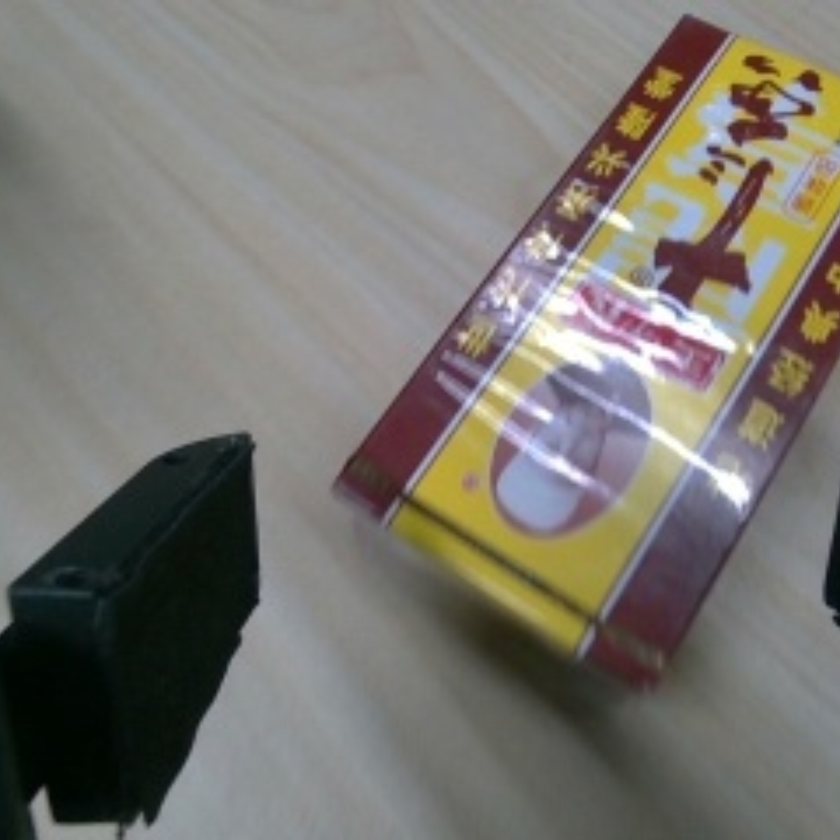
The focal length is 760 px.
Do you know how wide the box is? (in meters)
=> 0.06 m
